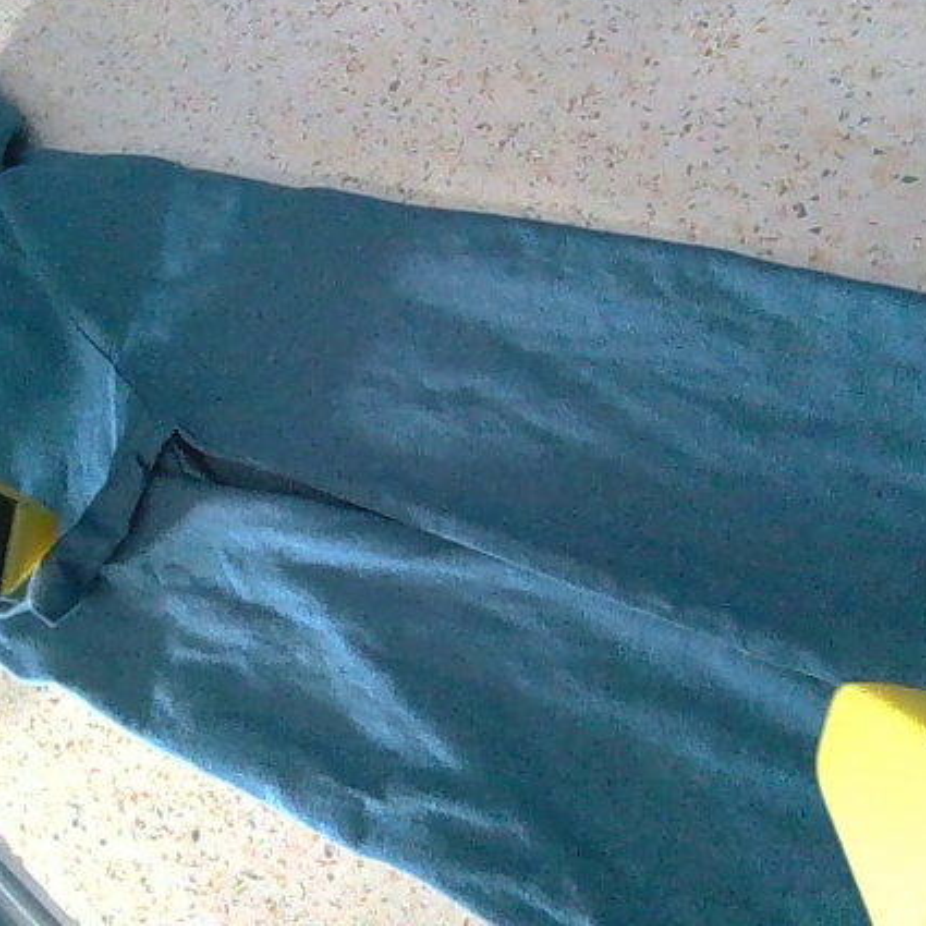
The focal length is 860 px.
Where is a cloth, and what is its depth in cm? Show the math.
Position in the image: (491, 539)
Endpoints: (399, 864), (539, 226)
Size in pixels = sqrt((539 - 399)**2 + (864 - 226)**2) = 653 px
True size ~ 21.4 cm
Distance = focal length * true size / size in pixels = 860 * 21.4 / 653 = 28.2 cm
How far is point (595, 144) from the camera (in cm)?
28.1
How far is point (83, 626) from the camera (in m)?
0.35
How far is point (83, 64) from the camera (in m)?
0.41
